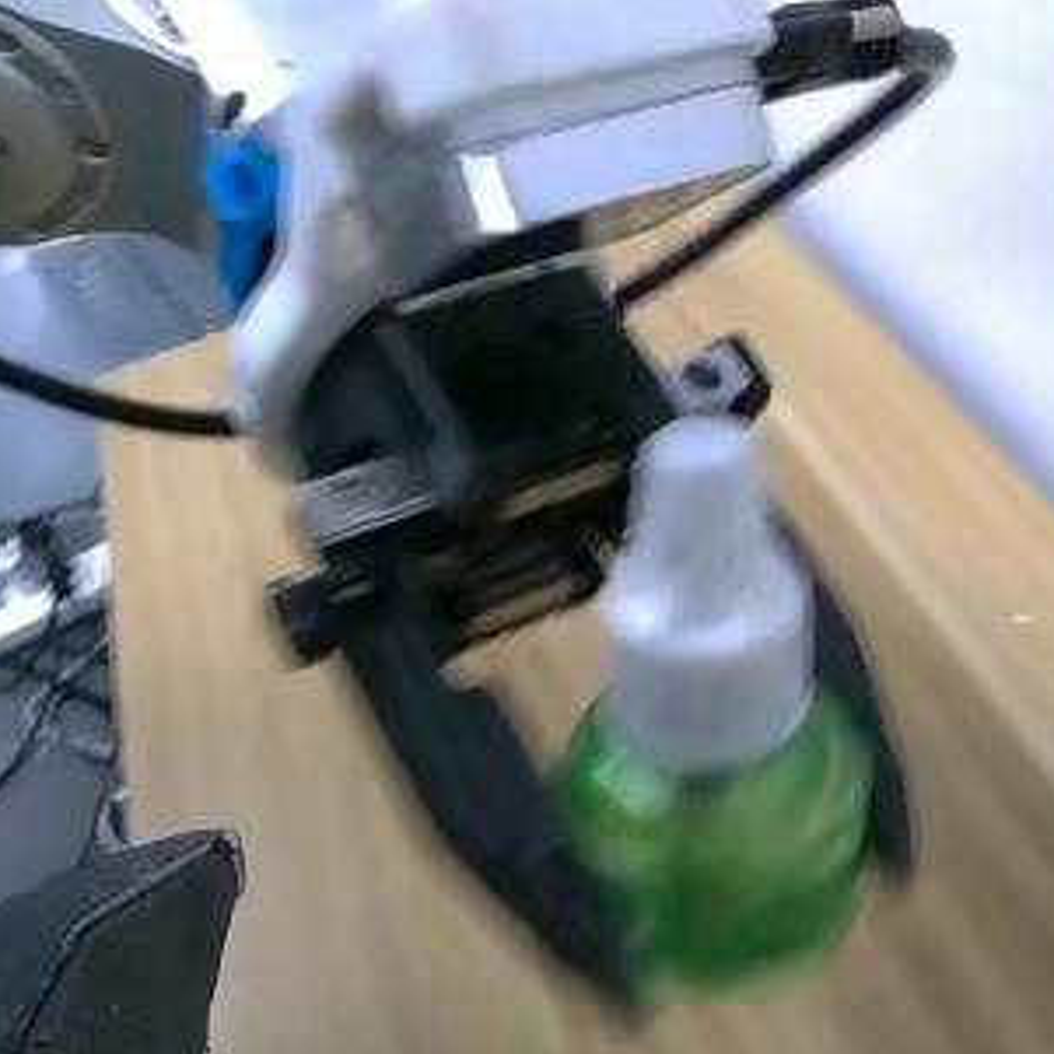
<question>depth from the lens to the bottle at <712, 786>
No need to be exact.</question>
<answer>Around 0.18 meters</answer>
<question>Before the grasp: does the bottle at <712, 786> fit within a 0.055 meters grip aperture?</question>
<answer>Yes</answer>
